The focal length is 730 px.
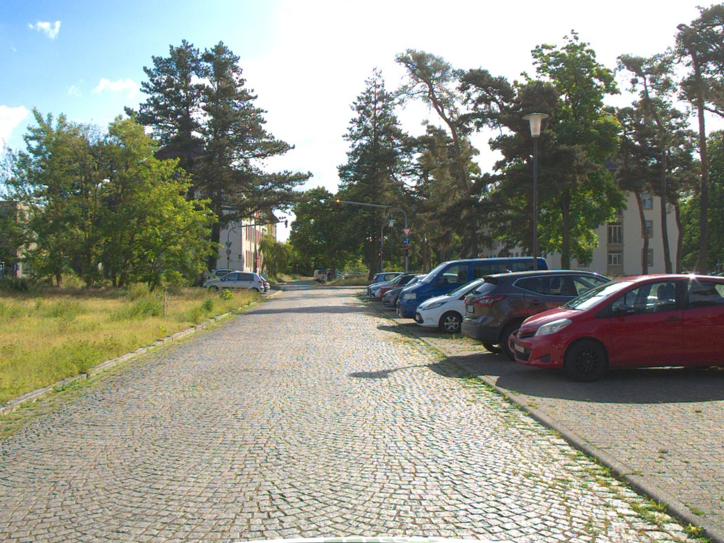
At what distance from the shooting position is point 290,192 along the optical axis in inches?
2683

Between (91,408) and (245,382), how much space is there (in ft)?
8.08

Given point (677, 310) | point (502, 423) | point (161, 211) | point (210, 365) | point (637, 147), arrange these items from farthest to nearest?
point (637, 147)
point (161, 211)
point (210, 365)
point (677, 310)
point (502, 423)

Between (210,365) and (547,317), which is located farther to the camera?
(210,365)

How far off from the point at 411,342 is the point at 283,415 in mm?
9602

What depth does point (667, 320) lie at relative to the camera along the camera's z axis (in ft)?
35.5

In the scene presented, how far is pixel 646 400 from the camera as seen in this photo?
9.15m

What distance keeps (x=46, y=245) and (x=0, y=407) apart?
114 ft

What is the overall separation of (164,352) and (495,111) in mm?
34378

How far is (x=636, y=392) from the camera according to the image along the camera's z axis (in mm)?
9752

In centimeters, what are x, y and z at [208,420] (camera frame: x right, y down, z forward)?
(-161, 149, 763)

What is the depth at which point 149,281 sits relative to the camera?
43.6 m

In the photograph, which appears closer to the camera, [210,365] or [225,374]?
[225,374]

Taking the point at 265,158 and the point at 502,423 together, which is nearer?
the point at 502,423

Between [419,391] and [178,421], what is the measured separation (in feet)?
11.1

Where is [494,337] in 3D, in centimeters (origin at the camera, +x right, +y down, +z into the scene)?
(244, 116, 1350)

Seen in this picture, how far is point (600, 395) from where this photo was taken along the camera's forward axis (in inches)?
373

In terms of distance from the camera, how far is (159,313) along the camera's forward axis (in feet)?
71.5

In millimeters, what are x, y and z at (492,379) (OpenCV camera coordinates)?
(1953, 1543, 10994)

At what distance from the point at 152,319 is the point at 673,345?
1436cm

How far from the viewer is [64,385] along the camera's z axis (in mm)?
10133

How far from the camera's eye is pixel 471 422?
764 centimetres

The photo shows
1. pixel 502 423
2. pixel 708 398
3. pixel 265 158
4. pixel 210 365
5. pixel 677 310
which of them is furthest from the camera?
pixel 265 158
